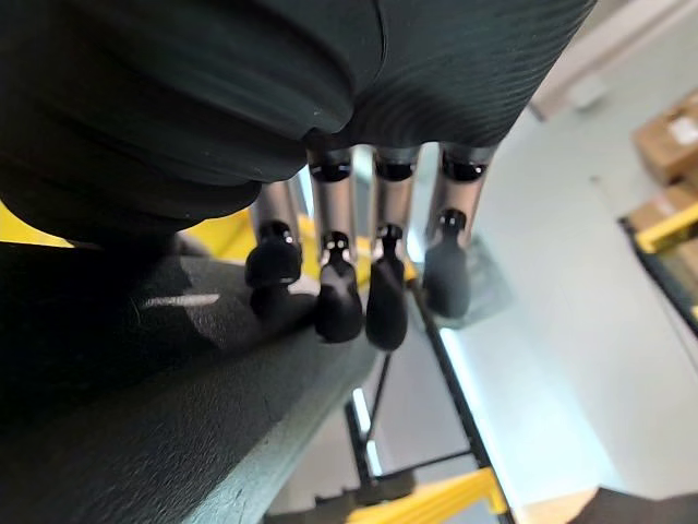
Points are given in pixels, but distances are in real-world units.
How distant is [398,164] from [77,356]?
97 millimetres

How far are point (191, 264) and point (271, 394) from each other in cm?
4.8

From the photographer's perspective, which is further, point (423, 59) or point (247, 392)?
point (247, 392)

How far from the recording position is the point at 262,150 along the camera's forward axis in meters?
0.07

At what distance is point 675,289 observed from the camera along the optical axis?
1069 millimetres

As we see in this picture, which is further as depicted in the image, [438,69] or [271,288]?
[271,288]

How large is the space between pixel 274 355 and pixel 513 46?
10.1 centimetres

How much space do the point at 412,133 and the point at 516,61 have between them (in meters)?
0.03

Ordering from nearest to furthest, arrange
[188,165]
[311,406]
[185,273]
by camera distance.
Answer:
[188,165], [185,273], [311,406]

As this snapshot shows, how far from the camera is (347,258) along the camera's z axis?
0.12 metres

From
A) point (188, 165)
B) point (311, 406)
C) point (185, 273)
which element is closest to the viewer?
point (188, 165)

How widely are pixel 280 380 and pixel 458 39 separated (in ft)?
0.34

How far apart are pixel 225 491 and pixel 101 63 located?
0.10m

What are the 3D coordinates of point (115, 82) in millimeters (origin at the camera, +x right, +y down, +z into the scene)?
(-31, -27, 45)

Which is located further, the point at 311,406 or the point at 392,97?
the point at 311,406

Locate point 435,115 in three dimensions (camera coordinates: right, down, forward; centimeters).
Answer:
(2.2, -3.8, 7.8)

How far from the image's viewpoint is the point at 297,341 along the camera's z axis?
12.3cm

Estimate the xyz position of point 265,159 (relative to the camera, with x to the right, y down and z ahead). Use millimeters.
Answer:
(-15, -24, 68)

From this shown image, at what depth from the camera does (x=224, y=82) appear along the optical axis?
5.0 cm

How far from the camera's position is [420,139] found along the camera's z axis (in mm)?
87

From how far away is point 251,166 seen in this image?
67 millimetres

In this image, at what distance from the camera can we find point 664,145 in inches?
42.11

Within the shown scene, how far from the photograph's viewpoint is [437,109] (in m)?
0.08
